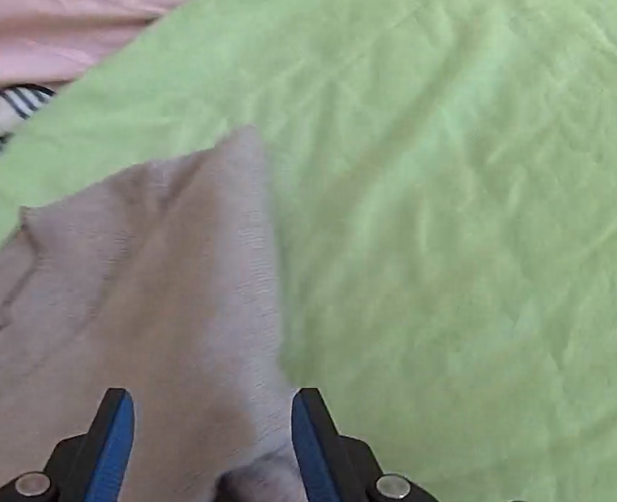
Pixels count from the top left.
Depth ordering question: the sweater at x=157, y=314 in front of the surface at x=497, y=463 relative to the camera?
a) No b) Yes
a) No

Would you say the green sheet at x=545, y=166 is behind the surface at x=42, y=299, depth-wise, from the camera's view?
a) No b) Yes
a) No

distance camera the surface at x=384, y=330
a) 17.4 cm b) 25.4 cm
a) 17.4 cm

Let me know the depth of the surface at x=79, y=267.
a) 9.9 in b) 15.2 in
a) 9.9 in

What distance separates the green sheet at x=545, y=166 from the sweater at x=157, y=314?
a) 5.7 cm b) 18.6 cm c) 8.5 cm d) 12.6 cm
b) 18.6 cm

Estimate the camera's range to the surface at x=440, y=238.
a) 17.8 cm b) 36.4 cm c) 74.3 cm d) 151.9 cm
a) 17.8 cm

